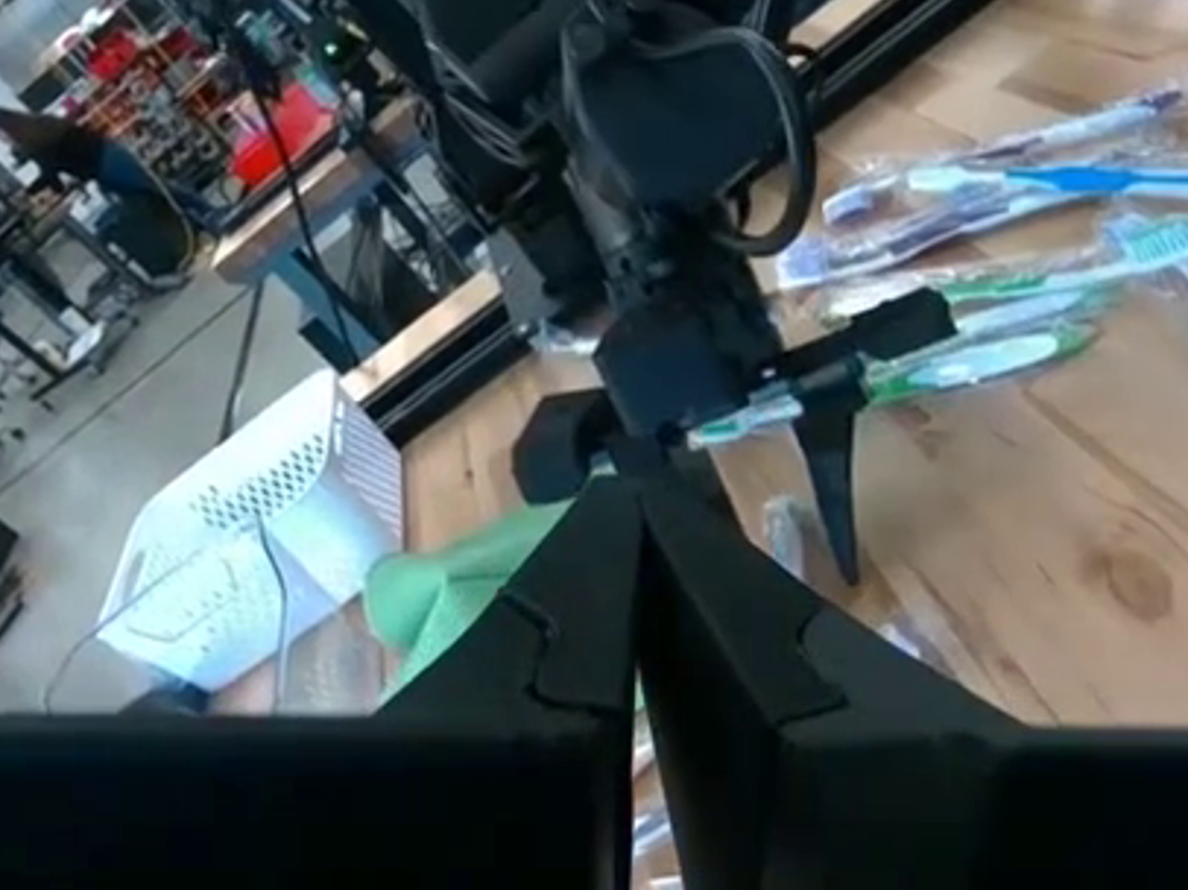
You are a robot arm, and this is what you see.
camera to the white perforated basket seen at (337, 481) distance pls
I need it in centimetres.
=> about 58.7 centimetres
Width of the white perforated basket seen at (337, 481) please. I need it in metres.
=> about 0.221 metres
